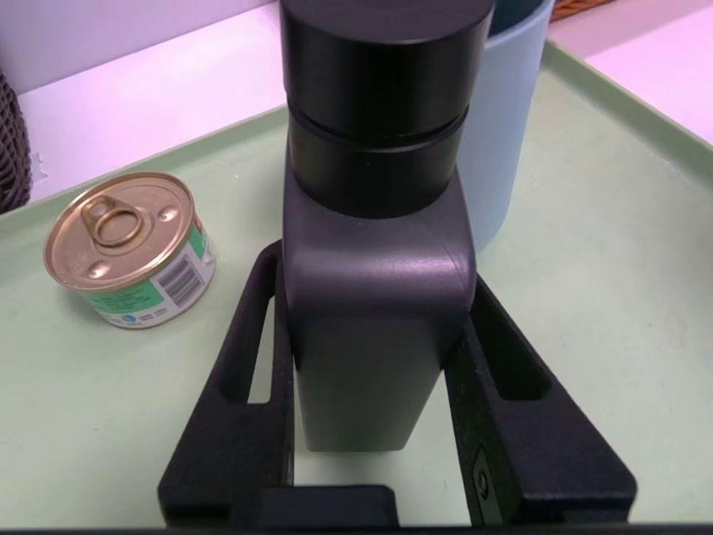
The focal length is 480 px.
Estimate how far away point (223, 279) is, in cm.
22.5
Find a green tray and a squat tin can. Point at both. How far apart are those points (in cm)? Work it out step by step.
Green tray: at (25, 402), depth ≈ 20.3 cm
Squat tin can: at (128, 250), depth ≈ 19.9 cm
Offset in the image plane ≈ 8.0 cm
Depth offset = 20.3 - 19.9 = 0.4 cm
Total distance = sqrt(offset in the image plane^2 + depth offset^2) = sqrt(8.0^2 + 0.4^2) = 8.0 cm
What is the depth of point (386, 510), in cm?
6.0
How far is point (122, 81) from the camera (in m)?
0.36
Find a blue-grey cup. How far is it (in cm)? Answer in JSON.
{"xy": [494, 127], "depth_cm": 14.5}
